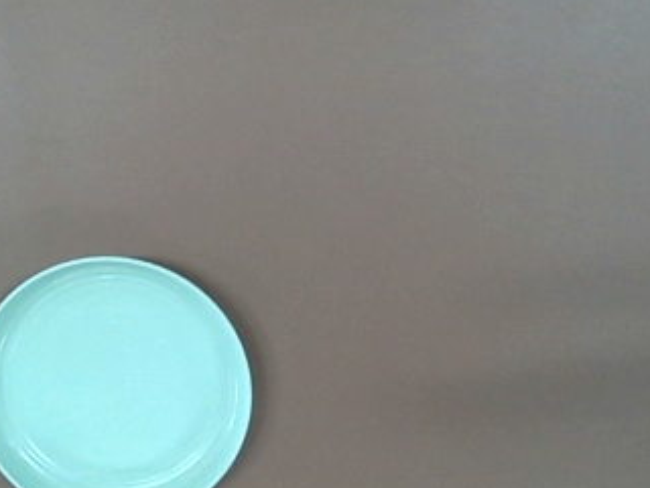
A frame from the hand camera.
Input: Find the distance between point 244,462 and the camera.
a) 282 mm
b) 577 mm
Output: b
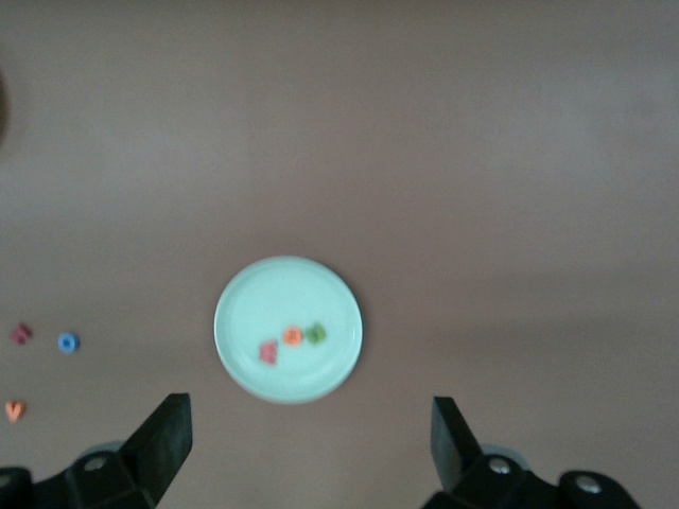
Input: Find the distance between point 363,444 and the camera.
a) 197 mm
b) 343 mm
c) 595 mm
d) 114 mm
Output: c
